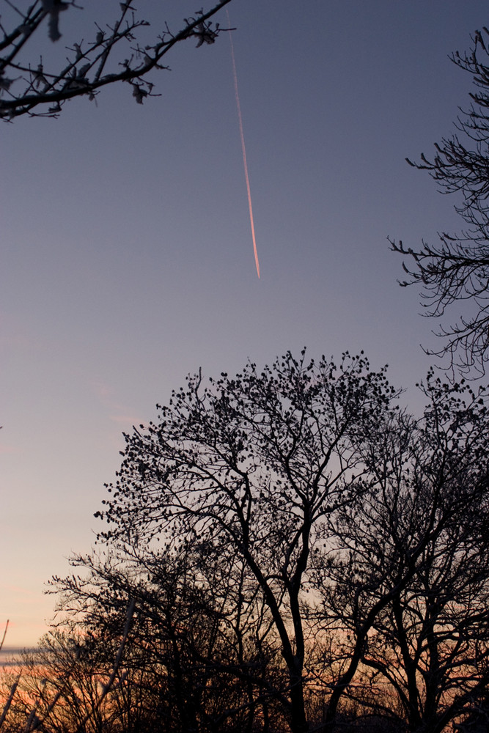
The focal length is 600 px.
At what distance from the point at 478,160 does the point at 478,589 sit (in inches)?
376

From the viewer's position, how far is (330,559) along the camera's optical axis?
612 inches

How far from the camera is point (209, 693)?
680 inches

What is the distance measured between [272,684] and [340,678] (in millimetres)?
1927

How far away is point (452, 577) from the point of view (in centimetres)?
1295

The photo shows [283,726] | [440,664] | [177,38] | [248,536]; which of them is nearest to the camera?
[177,38]

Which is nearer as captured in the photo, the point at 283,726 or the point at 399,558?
the point at 399,558

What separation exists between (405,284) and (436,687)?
900 cm

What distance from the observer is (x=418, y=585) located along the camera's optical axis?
15.2 meters

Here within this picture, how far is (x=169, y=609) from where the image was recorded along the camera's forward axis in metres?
14.5

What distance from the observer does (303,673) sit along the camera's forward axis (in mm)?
14086

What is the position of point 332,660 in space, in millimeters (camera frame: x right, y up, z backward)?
(1961, -6560, -13305)

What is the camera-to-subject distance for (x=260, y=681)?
1347 cm

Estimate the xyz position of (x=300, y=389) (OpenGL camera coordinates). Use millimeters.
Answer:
(1534, -636, -16438)

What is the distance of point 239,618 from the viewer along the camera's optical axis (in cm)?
1523

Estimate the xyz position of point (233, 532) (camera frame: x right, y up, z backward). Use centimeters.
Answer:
(-28, -417, -1499)

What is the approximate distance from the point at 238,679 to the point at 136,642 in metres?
3.06

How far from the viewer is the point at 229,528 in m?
15.1

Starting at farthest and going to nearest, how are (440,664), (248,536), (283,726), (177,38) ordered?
1. (283,726)
2. (248,536)
3. (440,664)
4. (177,38)

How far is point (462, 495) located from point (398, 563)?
85.4 inches

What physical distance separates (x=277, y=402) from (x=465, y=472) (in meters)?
5.13

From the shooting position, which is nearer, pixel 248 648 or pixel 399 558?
pixel 399 558

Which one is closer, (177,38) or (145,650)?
(177,38)
